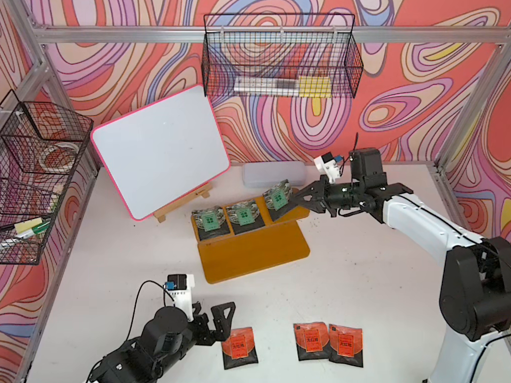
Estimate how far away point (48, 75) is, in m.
0.961
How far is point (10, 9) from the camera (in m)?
0.836
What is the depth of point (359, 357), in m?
0.834
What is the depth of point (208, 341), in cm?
69.9
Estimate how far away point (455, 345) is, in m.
0.572
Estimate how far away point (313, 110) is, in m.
1.117
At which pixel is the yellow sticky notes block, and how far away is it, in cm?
(321, 84), 92.9 cm
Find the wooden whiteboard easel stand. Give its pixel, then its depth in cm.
(203, 191), 110.0 cm
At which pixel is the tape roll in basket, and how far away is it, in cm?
(72, 147), 89.2 cm
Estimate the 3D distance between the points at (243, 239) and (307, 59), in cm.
51.4
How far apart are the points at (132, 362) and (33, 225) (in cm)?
35.1
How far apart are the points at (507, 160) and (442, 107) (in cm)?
25.3
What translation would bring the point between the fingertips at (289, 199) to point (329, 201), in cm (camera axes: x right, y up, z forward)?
8.0, -0.3, -7.0
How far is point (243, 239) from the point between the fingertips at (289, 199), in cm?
14.8
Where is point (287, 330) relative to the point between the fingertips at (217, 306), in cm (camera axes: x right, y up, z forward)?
16.1, -8.0, 7.5
